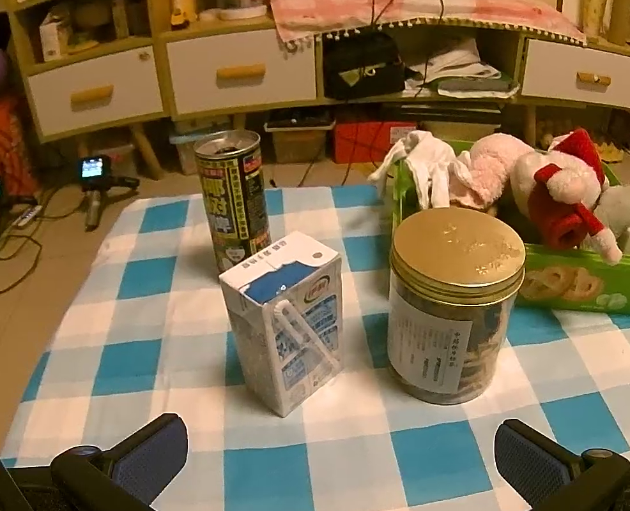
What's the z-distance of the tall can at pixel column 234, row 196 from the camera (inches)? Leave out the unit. 14.5
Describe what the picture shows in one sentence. A tall can, a drink carton, a gold-lidded jar and a green box of plush toys sit on a checked tablecloth, with drawers and shelves behind and black gripper fingers at the bottom edge.
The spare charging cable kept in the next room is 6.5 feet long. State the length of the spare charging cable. 6.5 feet
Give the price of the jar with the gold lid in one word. Unknown
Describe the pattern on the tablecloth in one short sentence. It has a blue and white checked pattern.
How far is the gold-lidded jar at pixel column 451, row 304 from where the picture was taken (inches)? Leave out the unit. 10.1
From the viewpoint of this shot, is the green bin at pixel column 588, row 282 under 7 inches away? Nope.
